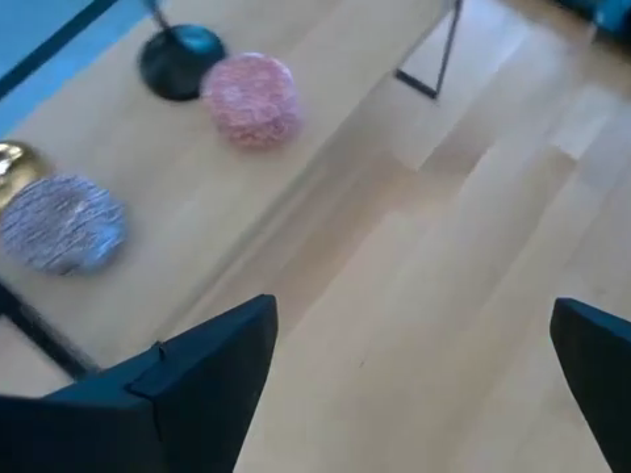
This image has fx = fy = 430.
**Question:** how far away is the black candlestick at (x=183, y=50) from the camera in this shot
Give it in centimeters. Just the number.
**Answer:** 31.5

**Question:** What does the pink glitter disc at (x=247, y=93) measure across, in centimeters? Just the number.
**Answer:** 5.6

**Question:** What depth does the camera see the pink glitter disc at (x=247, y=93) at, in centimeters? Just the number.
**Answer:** 28.1

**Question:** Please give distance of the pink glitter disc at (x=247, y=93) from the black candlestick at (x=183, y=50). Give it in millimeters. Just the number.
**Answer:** 81

